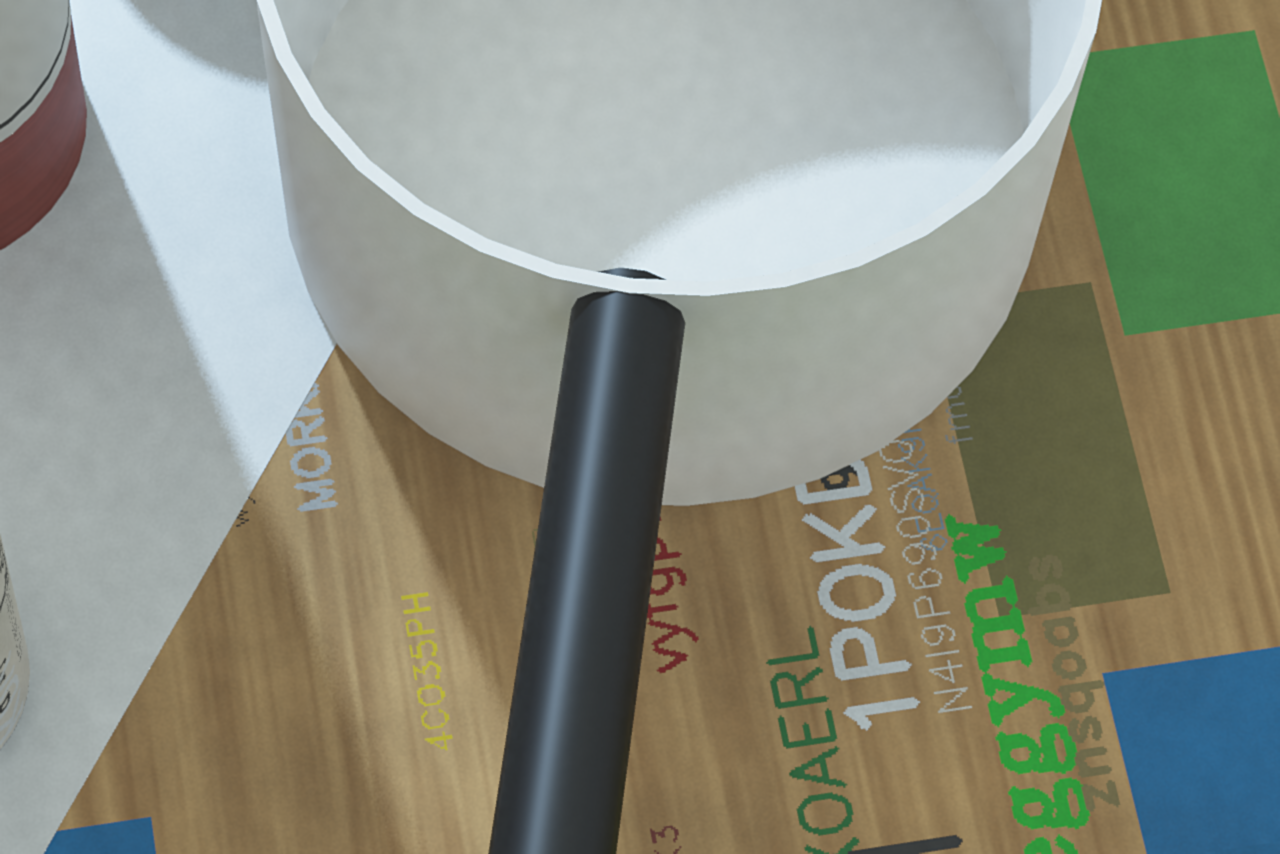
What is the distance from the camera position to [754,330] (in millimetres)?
812

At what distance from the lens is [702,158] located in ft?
3.002

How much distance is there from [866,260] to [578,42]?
14.9 centimetres

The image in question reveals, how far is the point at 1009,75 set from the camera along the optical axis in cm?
92.6

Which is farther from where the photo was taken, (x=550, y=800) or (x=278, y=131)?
(x=278, y=131)

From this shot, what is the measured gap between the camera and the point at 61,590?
867 millimetres

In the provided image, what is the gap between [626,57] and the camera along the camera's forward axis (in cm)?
92.6

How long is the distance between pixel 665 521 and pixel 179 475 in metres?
0.102

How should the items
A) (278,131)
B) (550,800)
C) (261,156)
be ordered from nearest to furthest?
(550,800) < (278,131) < (261,156)

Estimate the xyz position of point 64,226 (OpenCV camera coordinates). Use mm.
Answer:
(-124, -43, 907)

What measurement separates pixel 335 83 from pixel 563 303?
0.450 feet

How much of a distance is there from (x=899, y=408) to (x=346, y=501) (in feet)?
0.383

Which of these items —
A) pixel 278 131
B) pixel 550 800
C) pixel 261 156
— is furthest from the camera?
pixel 261 156

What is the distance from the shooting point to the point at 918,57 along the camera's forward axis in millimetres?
929

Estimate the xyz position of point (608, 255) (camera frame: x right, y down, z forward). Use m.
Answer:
(-0.007, -0.037, 0.903)

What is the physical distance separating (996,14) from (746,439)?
0.128 metres

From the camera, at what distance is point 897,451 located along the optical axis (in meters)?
0.889

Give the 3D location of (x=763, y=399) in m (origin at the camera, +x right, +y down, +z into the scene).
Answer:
(0.025, -0.005, 0.840)

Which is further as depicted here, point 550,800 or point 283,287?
point 283,287

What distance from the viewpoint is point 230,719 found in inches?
33.69

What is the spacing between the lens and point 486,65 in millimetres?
924

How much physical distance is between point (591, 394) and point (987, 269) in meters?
0.107

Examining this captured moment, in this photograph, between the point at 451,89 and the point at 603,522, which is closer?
the point at 603,522
